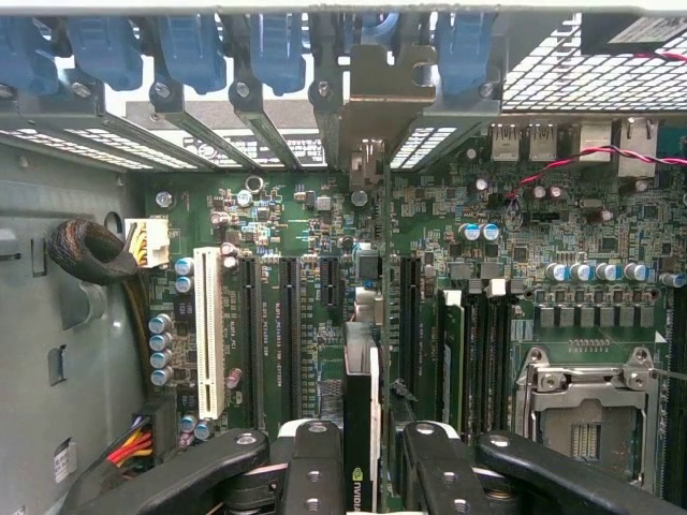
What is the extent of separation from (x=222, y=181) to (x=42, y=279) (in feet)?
0.30

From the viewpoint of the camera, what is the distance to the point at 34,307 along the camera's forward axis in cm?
15.0

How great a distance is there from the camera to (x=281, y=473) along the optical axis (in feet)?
0.30

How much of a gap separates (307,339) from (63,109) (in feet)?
0.49

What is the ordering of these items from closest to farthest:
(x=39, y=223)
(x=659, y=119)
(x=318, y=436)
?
(x=318, y=436), (x=39, y=223), (x=659, y=119)

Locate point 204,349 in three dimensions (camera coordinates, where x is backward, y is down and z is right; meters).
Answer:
(-0.210, 0.043, -0.069)

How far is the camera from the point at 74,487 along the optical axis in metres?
0.17

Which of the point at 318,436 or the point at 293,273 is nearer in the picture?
the point at 318,436

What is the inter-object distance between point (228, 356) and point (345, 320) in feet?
0.21

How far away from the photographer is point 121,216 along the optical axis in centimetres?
20.7

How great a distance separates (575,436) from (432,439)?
166 millimetres

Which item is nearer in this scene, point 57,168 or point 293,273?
point 57,168

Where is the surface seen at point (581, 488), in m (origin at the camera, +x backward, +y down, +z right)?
(-0.081, 0.044, 0.046)

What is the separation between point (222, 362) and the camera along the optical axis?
0.22 m

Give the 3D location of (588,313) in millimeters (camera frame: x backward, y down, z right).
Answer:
(-217, 27, 128)

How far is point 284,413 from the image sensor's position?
0.22 m

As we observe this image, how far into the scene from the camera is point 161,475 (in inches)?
3.27

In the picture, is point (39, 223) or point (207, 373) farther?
point (207, 373)

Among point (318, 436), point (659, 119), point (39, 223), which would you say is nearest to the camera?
point (318, 436)

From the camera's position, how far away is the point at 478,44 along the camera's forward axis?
92mm

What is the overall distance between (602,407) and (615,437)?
19 millimetres

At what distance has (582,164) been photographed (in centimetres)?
19.6

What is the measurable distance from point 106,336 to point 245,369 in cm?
6.8
